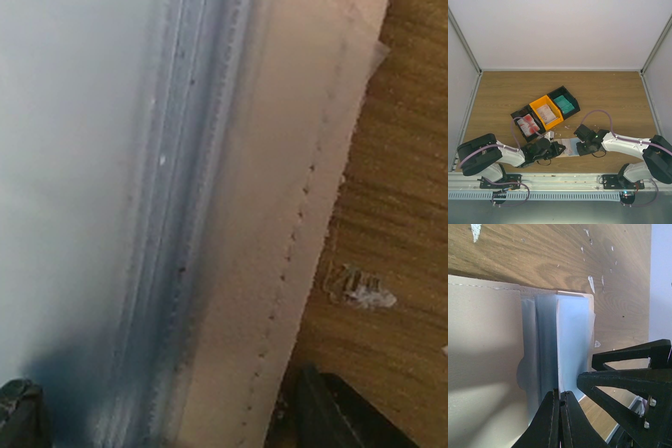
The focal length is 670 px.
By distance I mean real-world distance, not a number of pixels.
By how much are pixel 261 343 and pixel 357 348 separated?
0.01 m

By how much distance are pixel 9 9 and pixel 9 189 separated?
23mm

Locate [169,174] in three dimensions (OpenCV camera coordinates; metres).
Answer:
(-0.007, -0.006, 0.083)

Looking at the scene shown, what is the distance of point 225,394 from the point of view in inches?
3.77

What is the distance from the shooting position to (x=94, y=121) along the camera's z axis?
81mm

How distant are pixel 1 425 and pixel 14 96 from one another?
0.04 meters

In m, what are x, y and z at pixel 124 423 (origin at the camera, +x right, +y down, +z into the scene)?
(-0.014, 0.028, 0.095)

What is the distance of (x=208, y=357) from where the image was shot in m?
0.09

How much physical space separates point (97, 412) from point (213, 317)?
0.071ft

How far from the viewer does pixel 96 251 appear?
86mm

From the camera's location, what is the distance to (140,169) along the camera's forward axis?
0.271 ft

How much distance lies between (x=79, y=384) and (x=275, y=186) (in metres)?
0.04

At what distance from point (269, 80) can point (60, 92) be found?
0.03 metres

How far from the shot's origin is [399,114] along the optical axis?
86 millimetres

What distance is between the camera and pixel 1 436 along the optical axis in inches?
2.96

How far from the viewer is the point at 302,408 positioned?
0.10 m

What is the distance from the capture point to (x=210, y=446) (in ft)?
0.33

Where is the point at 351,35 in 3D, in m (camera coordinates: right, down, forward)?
(0.015, -0.023, 0.081)
